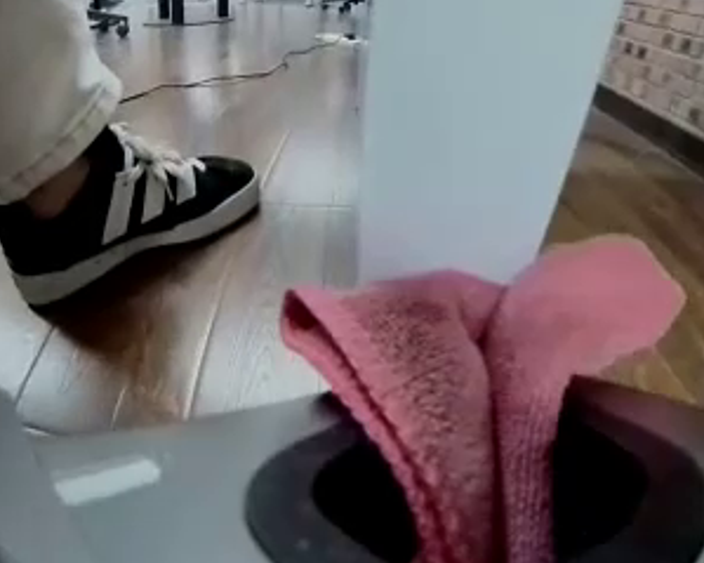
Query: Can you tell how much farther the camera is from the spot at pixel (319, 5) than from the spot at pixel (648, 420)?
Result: 296.4 cm.
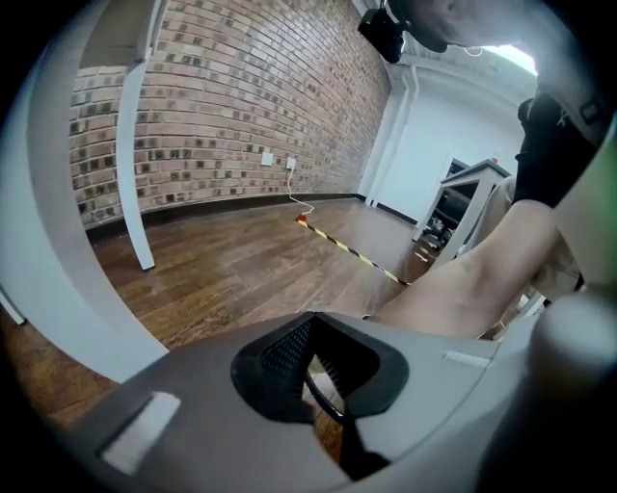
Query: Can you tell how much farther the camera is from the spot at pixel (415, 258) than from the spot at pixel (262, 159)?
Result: 15.8 cm.
